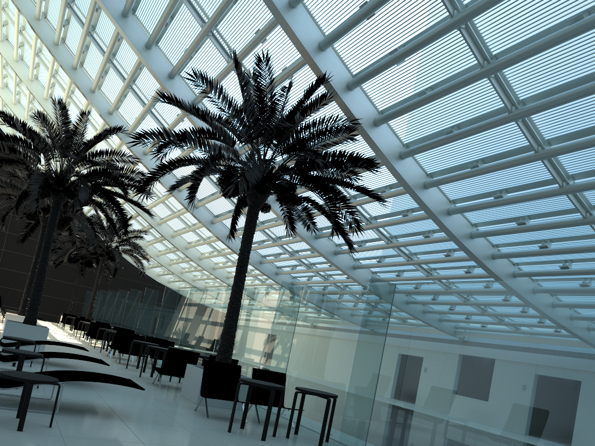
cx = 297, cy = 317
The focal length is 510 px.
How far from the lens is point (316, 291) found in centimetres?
984

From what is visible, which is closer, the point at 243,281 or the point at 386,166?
the point at 243,281

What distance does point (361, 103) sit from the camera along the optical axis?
10.9m

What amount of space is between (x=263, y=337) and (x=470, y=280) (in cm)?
789

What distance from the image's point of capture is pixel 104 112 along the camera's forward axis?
775 inches

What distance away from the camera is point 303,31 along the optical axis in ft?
33.2

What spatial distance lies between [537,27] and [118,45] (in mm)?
22809

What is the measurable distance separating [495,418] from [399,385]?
170 cm

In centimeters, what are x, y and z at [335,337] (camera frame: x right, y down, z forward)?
(67, 36, 898)

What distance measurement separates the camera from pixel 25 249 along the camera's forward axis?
34992 mm

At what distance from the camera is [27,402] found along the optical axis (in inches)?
198

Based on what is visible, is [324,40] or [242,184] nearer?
[242,184]

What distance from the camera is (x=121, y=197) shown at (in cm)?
1450

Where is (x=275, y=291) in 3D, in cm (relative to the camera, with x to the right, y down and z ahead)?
(-49, -57, 1136)

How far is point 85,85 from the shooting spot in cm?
1930

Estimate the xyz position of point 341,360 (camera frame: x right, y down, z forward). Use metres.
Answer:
(0.75, 0.74, 8.69)

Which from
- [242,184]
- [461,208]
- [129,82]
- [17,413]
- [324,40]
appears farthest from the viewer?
[129,82]

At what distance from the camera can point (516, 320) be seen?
5901mm

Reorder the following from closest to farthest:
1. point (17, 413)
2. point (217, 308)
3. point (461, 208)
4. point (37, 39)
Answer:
point (17, 413) → point (461, 208) → point (217, 308) → point (37, 39)

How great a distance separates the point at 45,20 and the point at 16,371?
18526 mm

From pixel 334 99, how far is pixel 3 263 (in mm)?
31425

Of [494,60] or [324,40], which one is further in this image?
[324,40]

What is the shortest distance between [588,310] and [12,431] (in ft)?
19.3
